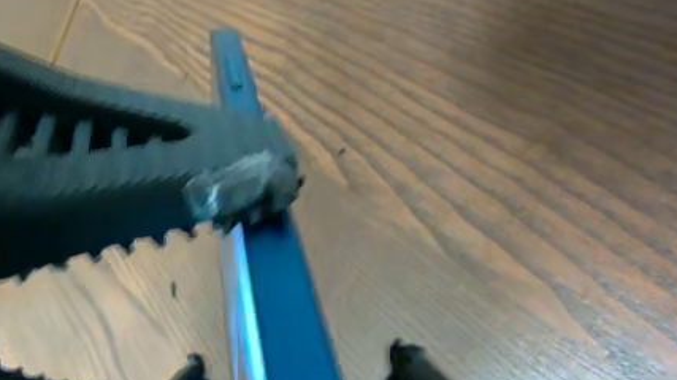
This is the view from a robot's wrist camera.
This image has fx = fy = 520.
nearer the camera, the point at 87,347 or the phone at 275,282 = The phone at 275,282
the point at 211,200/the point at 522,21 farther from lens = The point at 522,21
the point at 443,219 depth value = 27.8 cm
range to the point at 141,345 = 41.7 cm
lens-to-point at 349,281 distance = 30.5 cm
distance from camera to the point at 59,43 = 64.8 cm
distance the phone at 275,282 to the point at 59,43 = 71.9 cm
